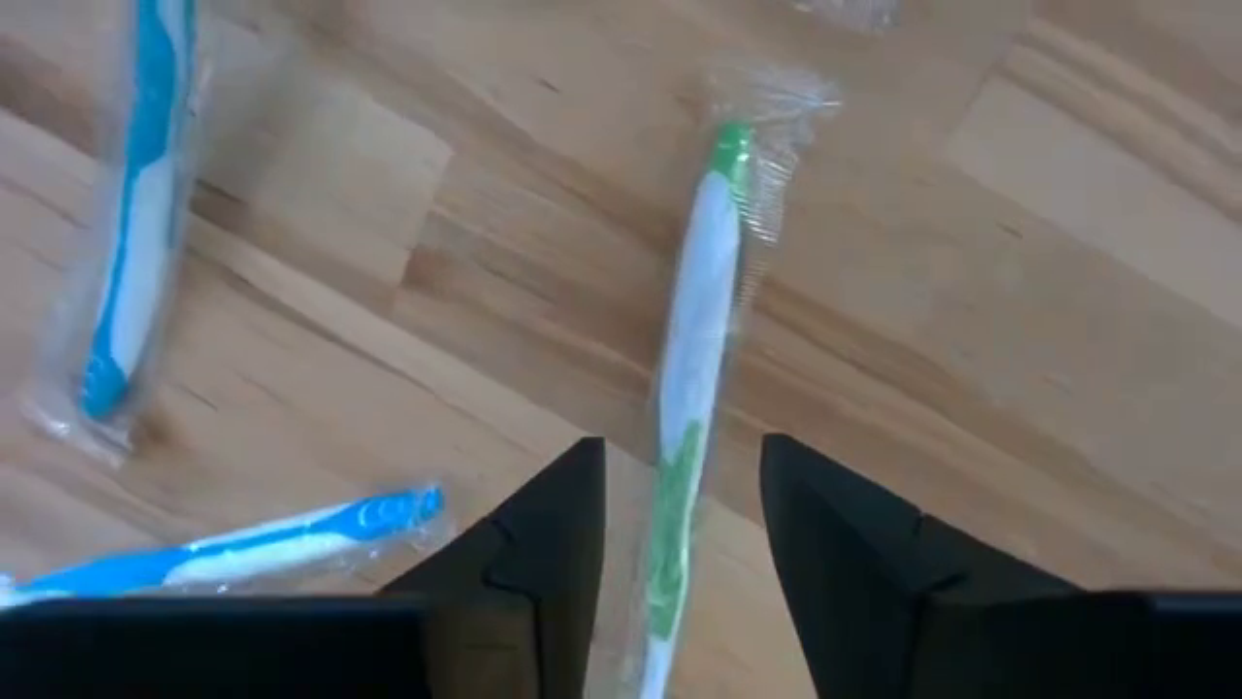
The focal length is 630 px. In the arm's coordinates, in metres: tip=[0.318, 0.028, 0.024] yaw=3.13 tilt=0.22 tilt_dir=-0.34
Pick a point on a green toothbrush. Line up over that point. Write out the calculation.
Green toothbrush: at (693, 331)
Spot straight below the gripper: (708, 403)
Gap right in the image: about -0.003 m
Gap up in the image: about 0.015 m
Image right, in the arm's axes = (cos(yaw), sin(yaw)) = (cos(3.13), sin(3.13)) = (-1.000, 0.012)
Image up, in the arm's axes = (-sin(yaw), cos(yaw)) = (-0.012, -1.000)
Move = gap right * image right + gap up * image up = -0.003 * (-1.000, 0.012) + 0.015 * (-0.012, -1.000) = (0.003, -0.015) m
Target = tip + move = (0.318, 0.028) + (0.003, -0.015) = (0.321, 0.013) m
Length of the move = sqrt(0.003^2 + (-0.015)^2) = 0.015 m
Already lined up (within 0.02 m)? 0.015 < 0.02, so yes
